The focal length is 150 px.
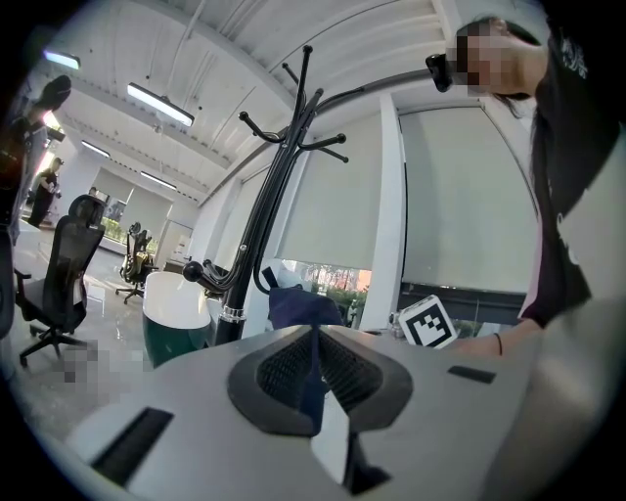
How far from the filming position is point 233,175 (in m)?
2.71

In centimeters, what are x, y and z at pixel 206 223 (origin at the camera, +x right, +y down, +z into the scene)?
(-236.4, -60.2, 278.8)

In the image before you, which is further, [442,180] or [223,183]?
[223,183]

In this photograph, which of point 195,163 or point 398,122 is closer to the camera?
point 398,122

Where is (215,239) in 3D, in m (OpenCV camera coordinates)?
(-1.715, -0.205, 2.271)

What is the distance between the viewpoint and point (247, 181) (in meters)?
2.44

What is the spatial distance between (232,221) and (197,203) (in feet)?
12.03

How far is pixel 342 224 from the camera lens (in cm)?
87.5

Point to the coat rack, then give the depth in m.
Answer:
(274, 196), 0.284 m

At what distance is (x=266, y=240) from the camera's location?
0.28 m

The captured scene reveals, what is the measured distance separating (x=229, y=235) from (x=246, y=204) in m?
0.56

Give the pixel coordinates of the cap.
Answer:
[298, 305]

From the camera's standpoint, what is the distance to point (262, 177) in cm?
205.6

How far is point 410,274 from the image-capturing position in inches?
24.67

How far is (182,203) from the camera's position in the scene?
3879mm

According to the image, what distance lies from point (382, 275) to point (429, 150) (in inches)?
35.94

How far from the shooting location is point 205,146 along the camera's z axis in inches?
83.09

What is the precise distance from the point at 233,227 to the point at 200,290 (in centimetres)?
103.4

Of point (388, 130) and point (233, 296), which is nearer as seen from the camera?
point (233, 296)
